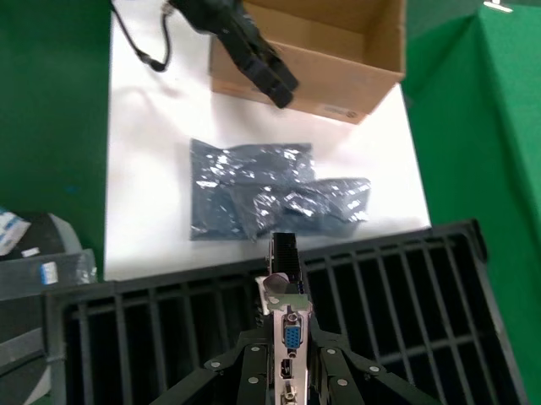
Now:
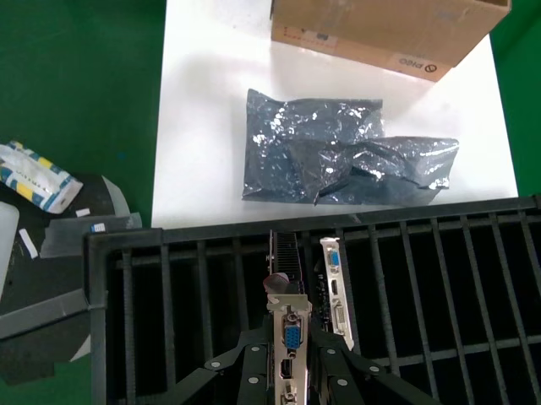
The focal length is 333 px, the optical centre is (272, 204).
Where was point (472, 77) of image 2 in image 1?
[387, 119]
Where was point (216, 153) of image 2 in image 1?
[164, 198]
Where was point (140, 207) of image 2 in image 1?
[93, 241]
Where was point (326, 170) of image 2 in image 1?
[261, 213]
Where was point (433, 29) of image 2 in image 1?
[347, 87]
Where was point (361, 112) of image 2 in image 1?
[294, 155]
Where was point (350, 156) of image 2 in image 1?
[282, 199]
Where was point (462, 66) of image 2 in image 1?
[377, 112]
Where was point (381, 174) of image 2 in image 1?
[310, 212]
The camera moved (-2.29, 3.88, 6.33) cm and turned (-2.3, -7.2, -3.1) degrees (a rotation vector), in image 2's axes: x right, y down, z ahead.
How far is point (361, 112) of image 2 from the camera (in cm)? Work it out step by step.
In image 1: (294, 155)
Lens distortion: small
With the camera's turn undone = (294, 155) rotated by (2.3, 7.2, 3.1) degrees = (340, 143)
Shift in y = 143 - 112 = 31 px
Pixels from centre = 143 - 204 = -61 px
Depth = (focal length × move down - pixels from centre × move ahead) / shift = (333 × 3.88 - (-61) × 6.33) / 31 = (1292.04 - (-386.13)) / 31 = 1678.17 / 31 = 54.1 cm
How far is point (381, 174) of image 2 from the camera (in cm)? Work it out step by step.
In image 1: (310, 212)
Lens distortion: small
With the camera's turn undone = (310, 212) rotated by (2.3, 7.2, 3.1) degrees = (353, 202)
Shift in x = 353 - 381 = -28 px
Pixels from centre = 353 - 272 = 81 px
Depth = (focal length × move right - pixels from centre × move ahead) / shift = (333 × (-2.29) - 81 × 6.33) / (-28) = (-762.57 - 512.73) / (-28) = -1275.3 / (-28) = 45.5 cm
